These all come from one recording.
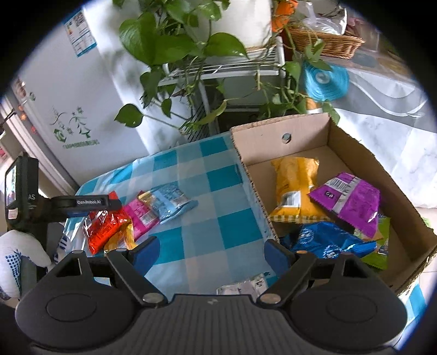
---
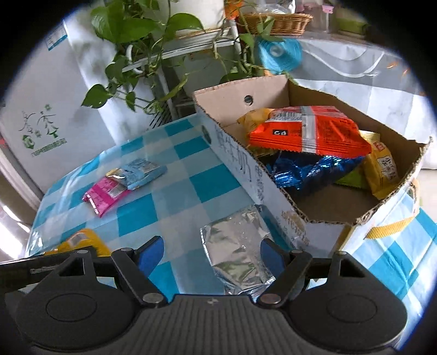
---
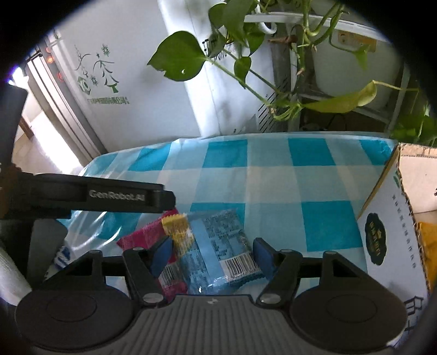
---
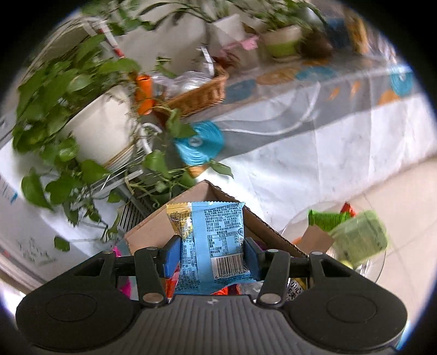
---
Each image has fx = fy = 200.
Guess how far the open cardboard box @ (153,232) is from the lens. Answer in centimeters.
approximately 35.7 cm
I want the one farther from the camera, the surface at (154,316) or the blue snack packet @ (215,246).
the blue snack packet @ (215,246)
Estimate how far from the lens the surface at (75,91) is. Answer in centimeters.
approximately 29.4 cm
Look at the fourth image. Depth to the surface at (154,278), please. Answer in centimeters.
approximately 6.7 cm
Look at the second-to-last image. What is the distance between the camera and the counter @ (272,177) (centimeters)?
approximately 21.7 cm
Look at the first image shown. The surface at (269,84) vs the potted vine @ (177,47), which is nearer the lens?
the potted vine @ (177,47)
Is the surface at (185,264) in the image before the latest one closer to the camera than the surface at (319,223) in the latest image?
yes
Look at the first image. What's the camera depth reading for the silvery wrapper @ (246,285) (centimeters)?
approximately 19.6 cm
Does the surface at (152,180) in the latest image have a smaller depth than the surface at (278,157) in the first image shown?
no
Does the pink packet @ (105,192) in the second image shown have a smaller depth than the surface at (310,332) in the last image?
no
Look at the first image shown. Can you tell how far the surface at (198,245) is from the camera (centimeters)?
approximately 27.3 cm
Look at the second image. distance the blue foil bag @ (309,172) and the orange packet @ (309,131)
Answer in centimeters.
approximately 3.1 cm
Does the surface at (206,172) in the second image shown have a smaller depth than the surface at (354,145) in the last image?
yes
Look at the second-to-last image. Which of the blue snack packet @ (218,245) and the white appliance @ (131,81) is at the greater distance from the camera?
the white appliance
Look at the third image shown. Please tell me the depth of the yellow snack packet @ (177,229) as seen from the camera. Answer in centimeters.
approximately 16.2 cm
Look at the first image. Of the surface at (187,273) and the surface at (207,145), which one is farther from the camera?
the surface at (207,145)
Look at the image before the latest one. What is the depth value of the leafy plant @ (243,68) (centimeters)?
approximately 28.8 cm
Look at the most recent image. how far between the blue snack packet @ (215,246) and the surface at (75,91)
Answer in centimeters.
approximately 37.9 cm
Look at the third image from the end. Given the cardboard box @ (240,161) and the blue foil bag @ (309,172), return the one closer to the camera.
the blue foil bag
